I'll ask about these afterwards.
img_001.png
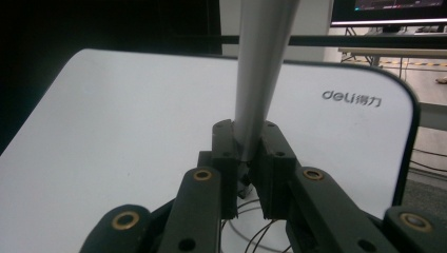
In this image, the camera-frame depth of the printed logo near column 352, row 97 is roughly 13.1cm.
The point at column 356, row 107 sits 12.8cm from the camera.
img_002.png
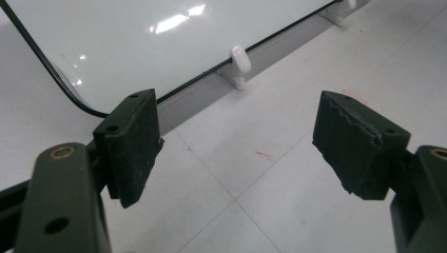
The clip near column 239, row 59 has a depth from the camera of 18.1cm.
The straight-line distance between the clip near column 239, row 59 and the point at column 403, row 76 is 19.3cm.
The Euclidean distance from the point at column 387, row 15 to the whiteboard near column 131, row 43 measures 33.7cm.
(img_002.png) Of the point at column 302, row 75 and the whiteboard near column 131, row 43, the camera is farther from the point at column 302, row 75.
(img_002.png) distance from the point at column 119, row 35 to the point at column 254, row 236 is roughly 15.4cm
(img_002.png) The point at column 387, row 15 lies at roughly 30.6cm from the camera.
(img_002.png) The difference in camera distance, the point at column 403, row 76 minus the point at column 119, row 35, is 10.4cm.
